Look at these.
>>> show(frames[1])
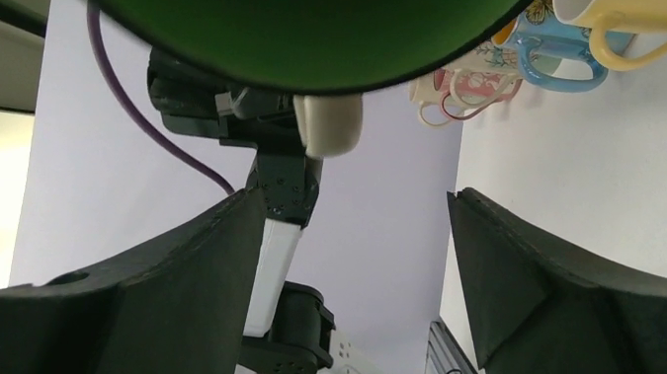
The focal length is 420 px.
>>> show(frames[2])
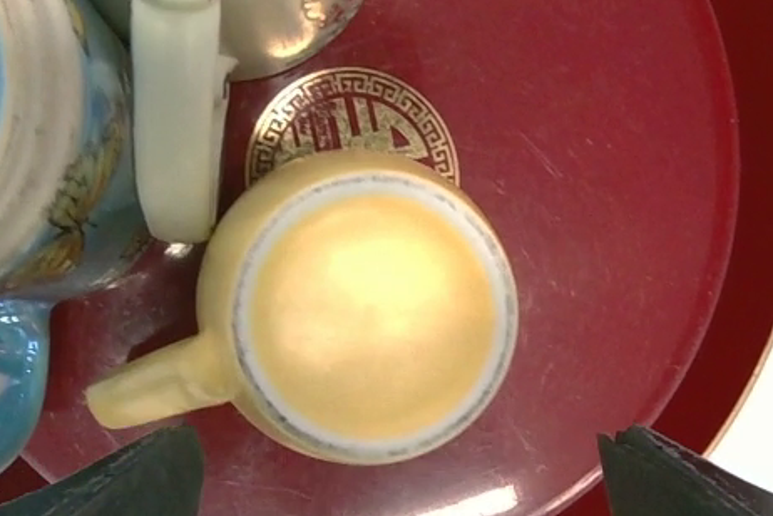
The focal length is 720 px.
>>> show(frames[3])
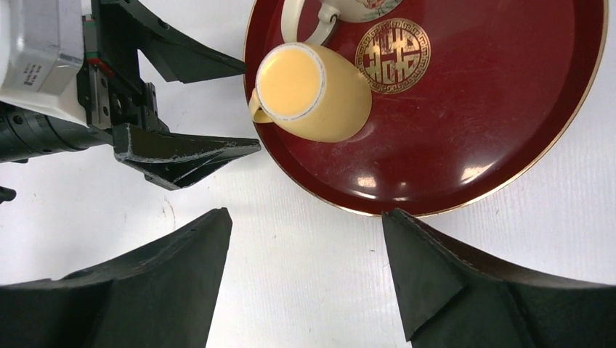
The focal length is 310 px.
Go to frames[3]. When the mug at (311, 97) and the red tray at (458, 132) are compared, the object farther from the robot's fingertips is the red tray.
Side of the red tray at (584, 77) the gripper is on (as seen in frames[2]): left
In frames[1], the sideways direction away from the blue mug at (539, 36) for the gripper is left.
